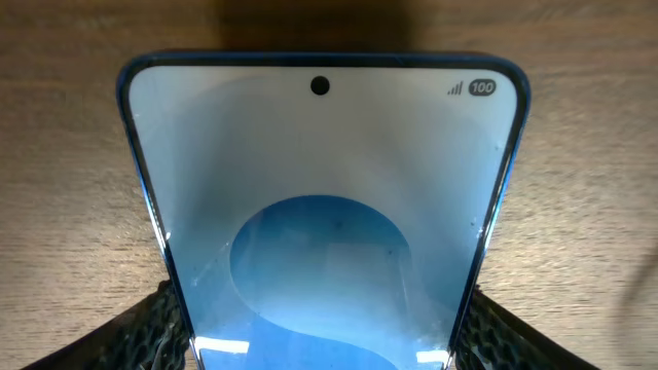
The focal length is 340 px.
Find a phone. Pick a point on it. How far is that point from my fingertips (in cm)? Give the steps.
Where the fingertips would meet: at (326, 303), depth ≈ 9.5 cm
Phone: at (323, 159), depth ≈ 6.7 cm
Ahead = object depth - fingertip depth = 6.7 - 9.5 = -2.8 cm
Right of the fingertips ≈ 0.0 cm
Down from the fingertips ≈ -3.9 cm
Total distance = √(ahead² + right² + down²) = √((-2.8)² + 0.0² + (-3.9)²) = 4.8 cm
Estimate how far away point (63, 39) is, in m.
0.08
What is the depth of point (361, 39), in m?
0.08
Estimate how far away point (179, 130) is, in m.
0.07
